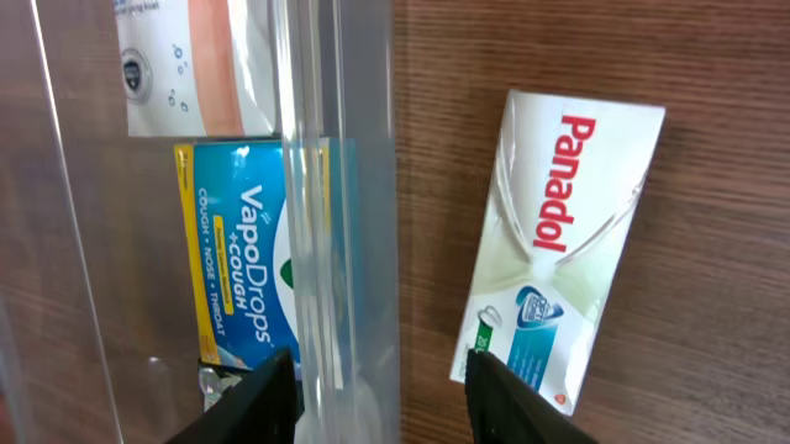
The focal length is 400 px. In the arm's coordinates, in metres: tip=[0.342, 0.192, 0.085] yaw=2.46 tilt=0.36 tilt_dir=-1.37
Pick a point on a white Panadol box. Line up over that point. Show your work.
White Panadol box: at (577, 142)
Going straight down, the gripper lands at: (450, 257)
Error right in the image ≈ 0.045 m
Error up in the image ≈ 0.052 m
Image right, in the arm's axes = (cos(yaw), sin(yaw)) = (cos(2.46), sin(2.46)) = (-0.777, 0.630)
Image up, in the arm's axes = (-sin(yaw), cos(yaw)) = (-0.630, -0.777)
Move = error right × image right + error up × image up = 0.045 × (-0.777, 0.630) + 0.052 × (-0.630, -0.777) = (-0.068, -0.012) m
New position = tip + move = (0.342, 0.192) + (-0.068, -0.012) = (0.274, 0.180) m
Length of the move = √((-0.068)² + (-0.012)²) = 0.069 m
Lined up before moving (within 0.02 m)? 0.069 ≥ 0.02, so no
